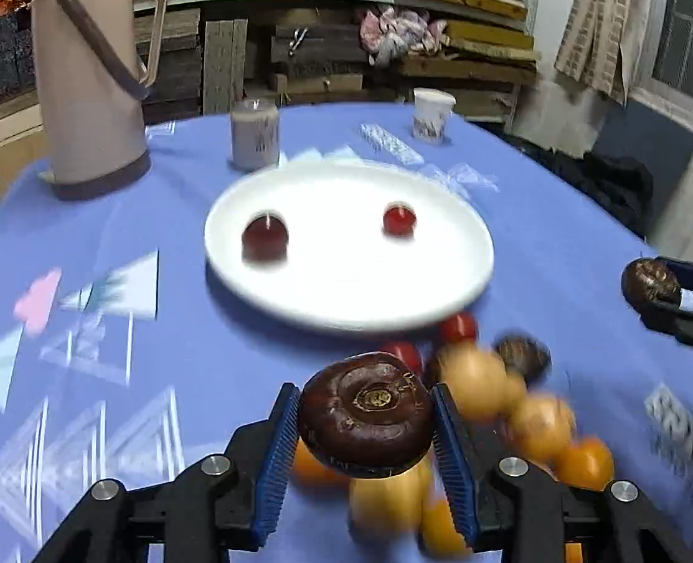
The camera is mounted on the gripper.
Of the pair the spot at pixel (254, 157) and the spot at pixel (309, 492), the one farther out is the spot at pixel (254, 157).
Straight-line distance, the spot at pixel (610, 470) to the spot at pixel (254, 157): 492 mm.
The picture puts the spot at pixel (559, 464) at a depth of 180 mm.
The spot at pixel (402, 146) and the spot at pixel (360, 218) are 264 mm apart.
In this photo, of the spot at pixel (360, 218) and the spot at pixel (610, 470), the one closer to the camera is the spot at pixel (610, 470).
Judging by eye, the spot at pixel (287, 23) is 1223 mm from the camera.
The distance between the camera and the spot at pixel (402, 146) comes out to 590 mm.
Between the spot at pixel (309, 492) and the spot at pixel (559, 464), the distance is 145 mm.
